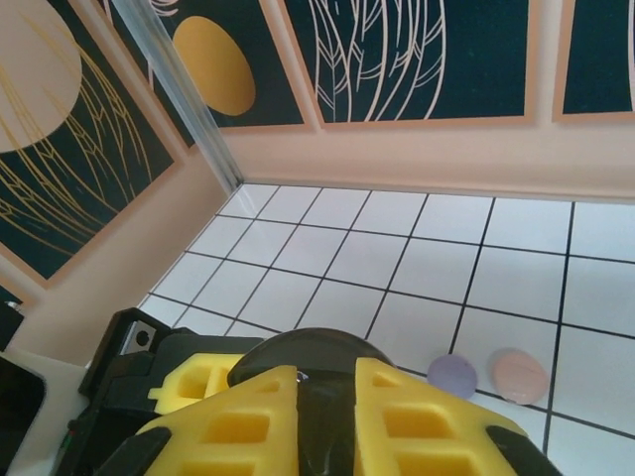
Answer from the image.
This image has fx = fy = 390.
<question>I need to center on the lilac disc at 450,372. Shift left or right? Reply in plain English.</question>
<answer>Aligning the TCP with the lilac disc at 450,372 requires a shift to the right.</answer>
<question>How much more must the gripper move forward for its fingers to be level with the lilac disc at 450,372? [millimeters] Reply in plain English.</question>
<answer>Along the tool axis, the lilac disc at 450,372 sits beyond the tool tip by 230 millimeters.</answer>
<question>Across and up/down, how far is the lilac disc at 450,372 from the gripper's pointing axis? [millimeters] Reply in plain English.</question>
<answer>To center the lilac disc at 450,372 on the tool axis, the gripper moves 134 millimeters right and 225 millimeters down.</answer>
